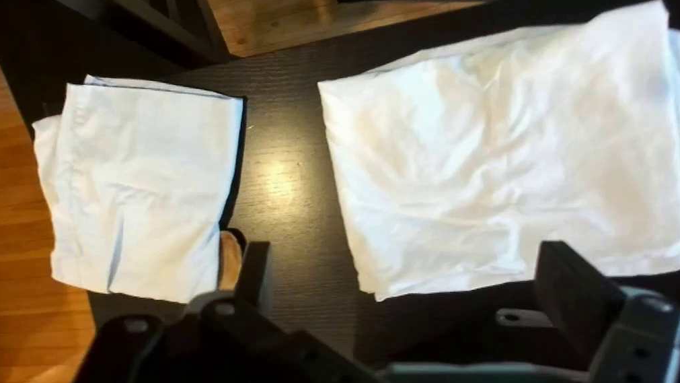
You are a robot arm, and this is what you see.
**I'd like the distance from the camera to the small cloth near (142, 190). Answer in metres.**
Approximately 0.602 m.

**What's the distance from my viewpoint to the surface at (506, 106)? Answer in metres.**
The depth is 0.501 m.

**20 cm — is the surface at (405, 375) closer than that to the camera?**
Yes.

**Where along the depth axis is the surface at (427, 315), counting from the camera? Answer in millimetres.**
Maybe 575 mm.

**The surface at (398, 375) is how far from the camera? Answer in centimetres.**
That's 9.8 cm.

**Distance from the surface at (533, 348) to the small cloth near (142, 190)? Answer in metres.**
approx 0.493 m

